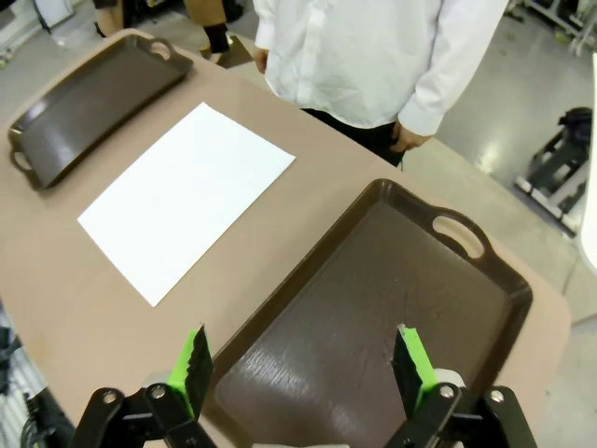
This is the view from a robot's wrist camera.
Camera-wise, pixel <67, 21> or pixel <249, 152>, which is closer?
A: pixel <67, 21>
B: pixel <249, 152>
B
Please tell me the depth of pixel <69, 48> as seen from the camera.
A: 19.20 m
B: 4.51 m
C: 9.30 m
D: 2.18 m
D
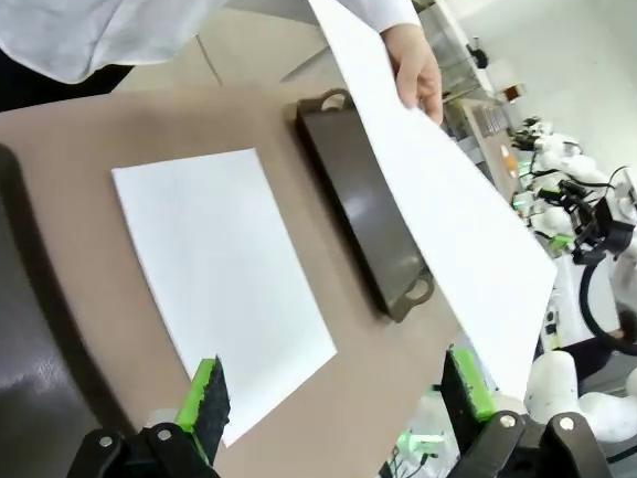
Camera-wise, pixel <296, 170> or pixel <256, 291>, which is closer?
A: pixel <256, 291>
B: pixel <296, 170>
A
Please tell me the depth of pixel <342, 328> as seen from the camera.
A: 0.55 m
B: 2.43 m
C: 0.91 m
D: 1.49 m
A
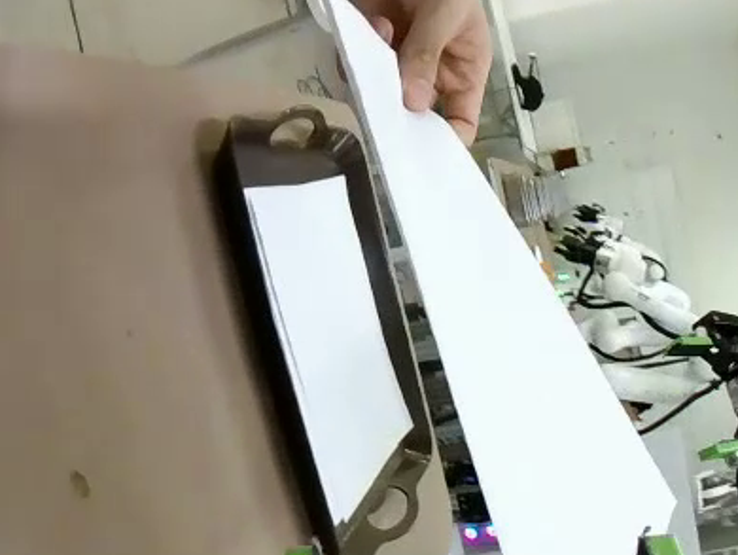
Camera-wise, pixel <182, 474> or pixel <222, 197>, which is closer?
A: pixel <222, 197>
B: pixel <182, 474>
B
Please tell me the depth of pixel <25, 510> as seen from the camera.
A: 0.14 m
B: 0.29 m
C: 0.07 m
B
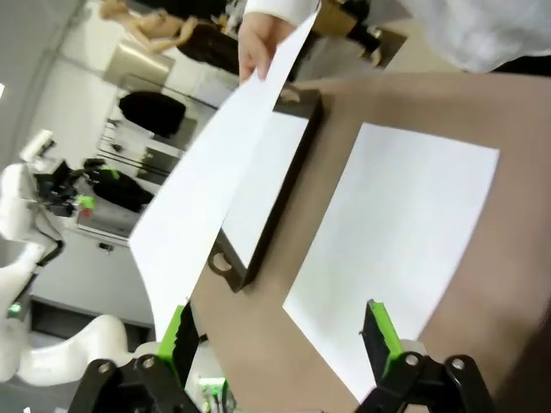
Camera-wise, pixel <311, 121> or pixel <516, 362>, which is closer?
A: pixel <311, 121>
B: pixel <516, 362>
B
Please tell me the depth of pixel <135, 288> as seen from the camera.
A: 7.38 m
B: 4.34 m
B
